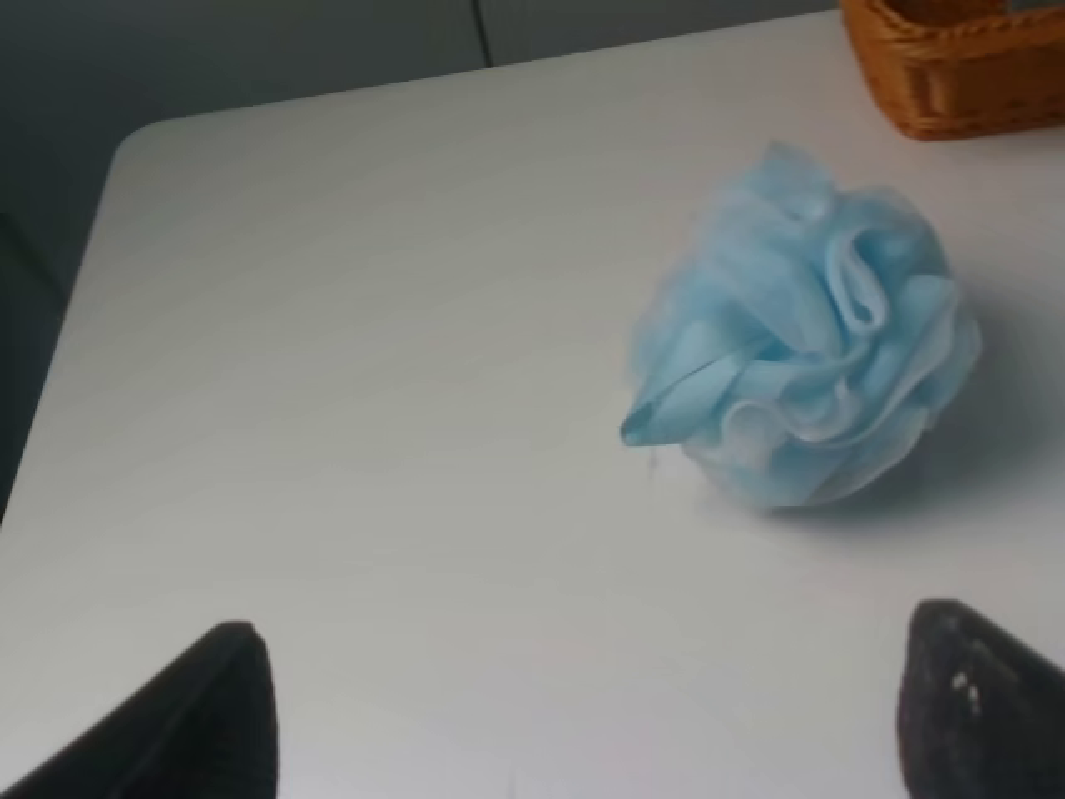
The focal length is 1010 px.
**Question:** How wide does the blue bath pouf measure? Round it.
**Answer:** approx. 11 cm

**Question:** Range to the blue bath pouf? Round it.
**Answer:** approx. 36 cm

